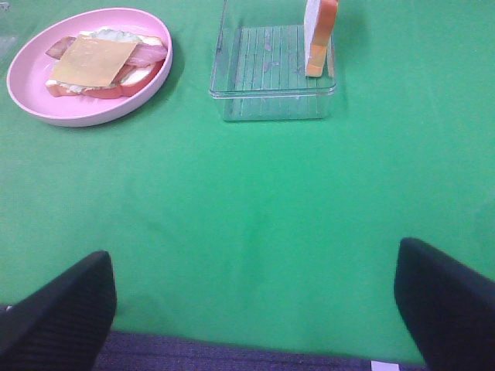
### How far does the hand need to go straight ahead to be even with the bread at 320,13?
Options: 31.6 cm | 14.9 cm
31.6 cm

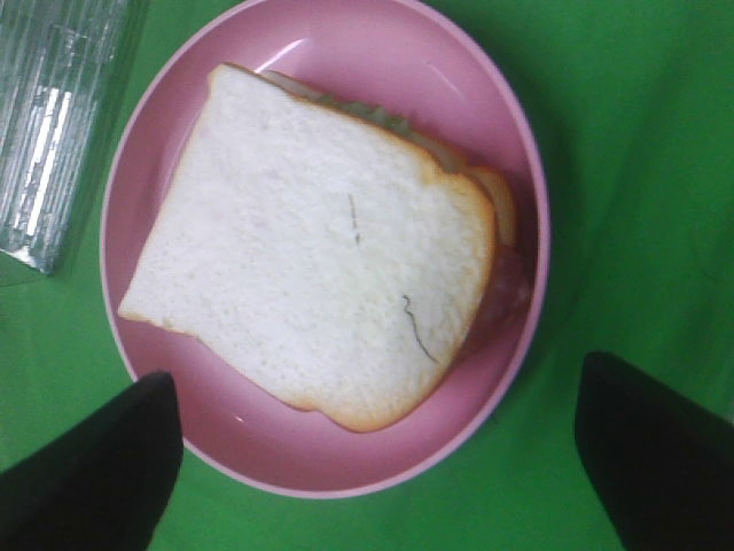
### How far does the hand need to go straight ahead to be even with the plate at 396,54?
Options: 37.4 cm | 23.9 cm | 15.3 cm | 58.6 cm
15.3 cm

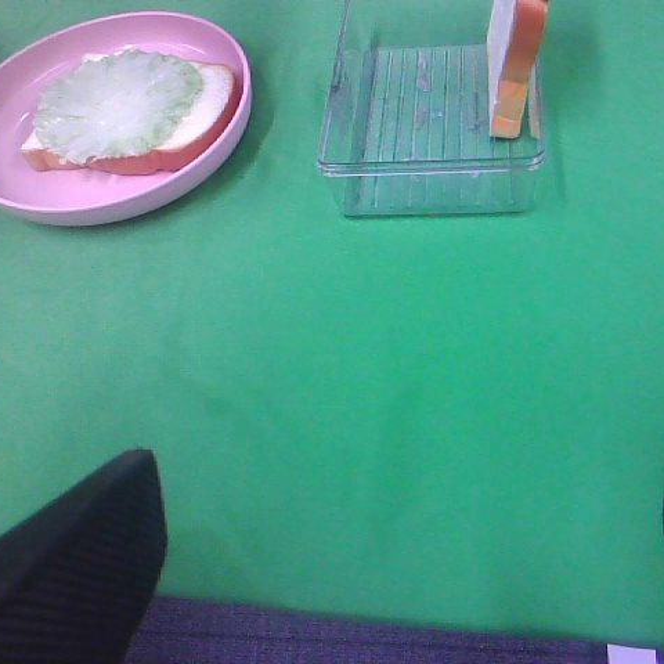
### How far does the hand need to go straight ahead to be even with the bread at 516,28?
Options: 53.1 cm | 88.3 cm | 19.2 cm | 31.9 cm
31.9 cm

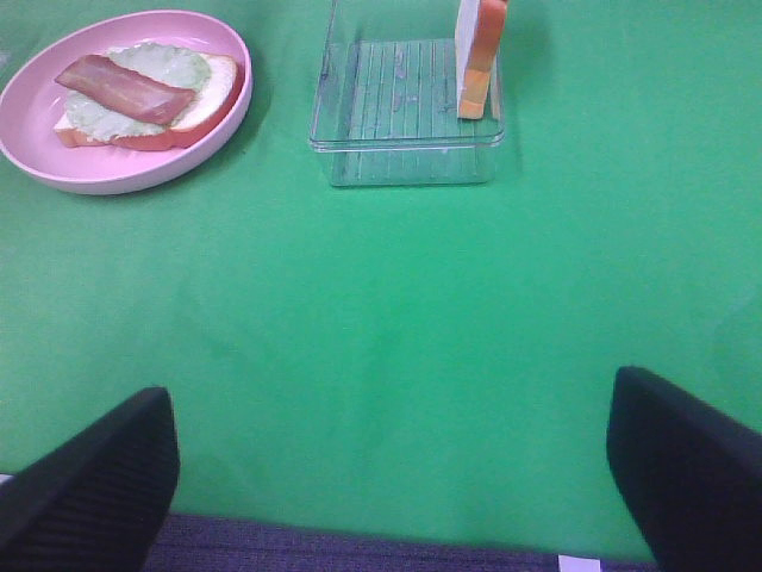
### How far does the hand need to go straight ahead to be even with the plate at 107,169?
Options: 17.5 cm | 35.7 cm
35.7 cm

